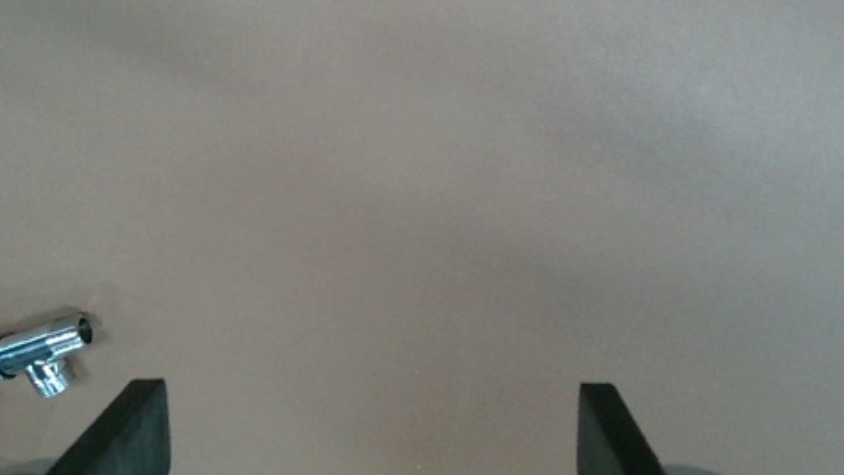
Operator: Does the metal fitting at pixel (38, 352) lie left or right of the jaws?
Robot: Left.
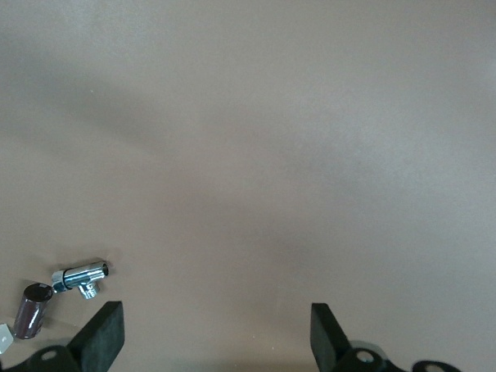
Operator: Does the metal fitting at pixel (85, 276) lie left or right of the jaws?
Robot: Left.
